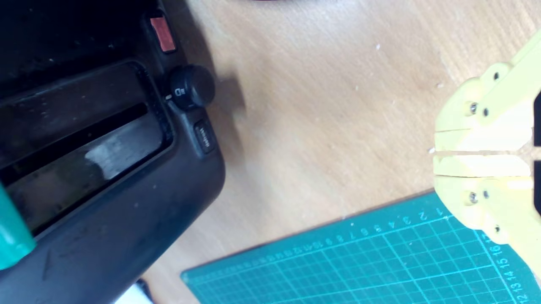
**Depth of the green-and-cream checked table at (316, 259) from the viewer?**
Can't see any green-and-cream checked table

**Locate a small red button and estimate the distance from the camera (millimeters).**
(163, 34), 227 millimeters

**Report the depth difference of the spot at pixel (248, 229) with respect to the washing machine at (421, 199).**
Can't see any washing machine

**In terms of distance from the camera, does the spot at pixel (453, 242) exceed the spot at pixel (398, 34)?**
Yep

**Find a round black dial and give the pixel.**
(191, 86)

**Which one is less deep in the scene, the spot at pixel (336, 218) or the spot at pixel (233, 250)?**
The spot at pixel (336, 218)

